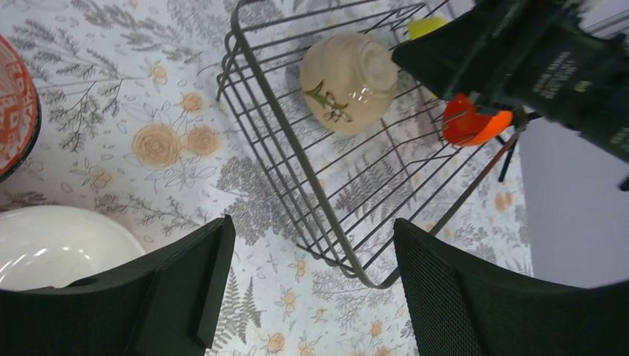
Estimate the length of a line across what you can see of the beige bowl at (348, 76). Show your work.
True size ≈ 10.4 cm
Opposite edges: (328, 38), (371, 124)
Size in the image = √((371 − 328)² + (124 − 38)²) = 96 px
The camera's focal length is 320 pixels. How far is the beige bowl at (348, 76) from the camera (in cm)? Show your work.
Distance = focal length × true size / size in the image = 320 × 10.4 / 96 = 34.7 cm
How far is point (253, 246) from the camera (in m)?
0.320
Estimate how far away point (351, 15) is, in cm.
46.2
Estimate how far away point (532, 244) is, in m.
0.722
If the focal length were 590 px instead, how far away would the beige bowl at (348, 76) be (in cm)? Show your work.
Distance = focal length × true size / size in the image = 590 × 10.4 / 96 = 63.9 cm
